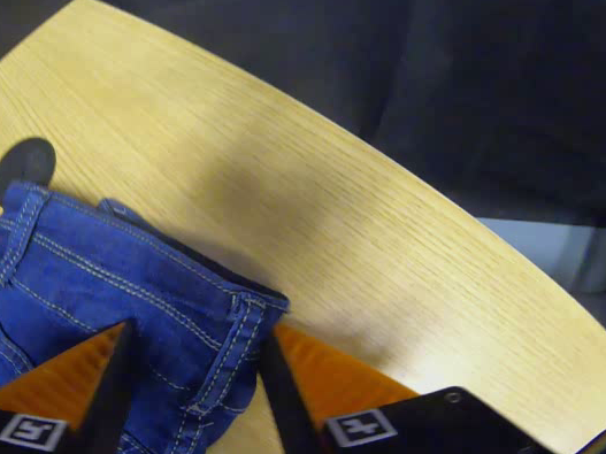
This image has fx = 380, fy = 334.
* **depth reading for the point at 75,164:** 23.7 cm
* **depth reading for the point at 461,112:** 68.2 cm
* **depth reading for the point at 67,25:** 27.8 cm
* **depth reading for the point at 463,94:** 63.7 cm
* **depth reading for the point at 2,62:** 26.5 cm
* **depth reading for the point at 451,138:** 76.2 cm
